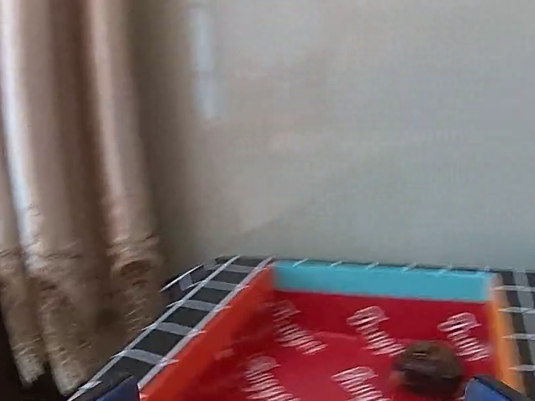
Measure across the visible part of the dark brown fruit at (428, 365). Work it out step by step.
Physical size ≈ 3.5 cm
Endpoints: (423, 395), (433, 341)
Size in the image = sqrt((433 - 423)^2 + (395 - 341)^2) = 55 px
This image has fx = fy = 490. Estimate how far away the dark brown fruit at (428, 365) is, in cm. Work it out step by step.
Distance from the camera = focal length * physical size / size in the image = 490 * 3.5 / 55 = 31.2 cm
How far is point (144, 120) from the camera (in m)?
0.604
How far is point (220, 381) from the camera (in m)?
0.297
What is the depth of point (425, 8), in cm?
47.4
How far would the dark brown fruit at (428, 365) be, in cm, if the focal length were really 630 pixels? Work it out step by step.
Distance from the camera = focal length * physical size / size in the image = 630 * 3.5 / 55 = 40.1 cm
